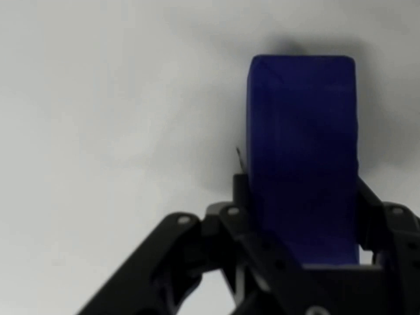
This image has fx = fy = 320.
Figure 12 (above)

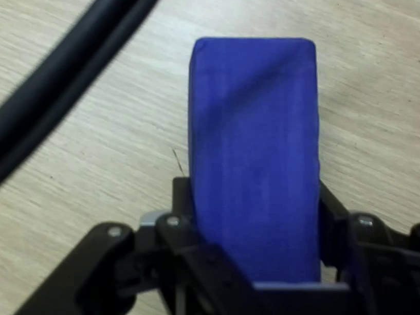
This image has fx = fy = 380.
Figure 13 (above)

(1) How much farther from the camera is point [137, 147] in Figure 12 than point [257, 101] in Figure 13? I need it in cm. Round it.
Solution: 4 centimeters.
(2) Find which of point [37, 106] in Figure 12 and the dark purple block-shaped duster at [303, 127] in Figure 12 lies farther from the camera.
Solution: Point [37, 106] in Figure 12.
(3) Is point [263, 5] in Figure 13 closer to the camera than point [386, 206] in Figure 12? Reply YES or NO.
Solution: NO.
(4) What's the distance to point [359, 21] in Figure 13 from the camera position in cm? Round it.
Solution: 22 centimeters.
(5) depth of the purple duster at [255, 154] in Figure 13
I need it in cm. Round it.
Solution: 14 centimeters.
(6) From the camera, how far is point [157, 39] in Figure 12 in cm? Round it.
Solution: 17 centimeters.
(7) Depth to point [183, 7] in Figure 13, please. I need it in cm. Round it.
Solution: 22 centimeters.
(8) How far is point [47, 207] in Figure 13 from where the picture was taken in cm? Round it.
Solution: 22 centimeters.
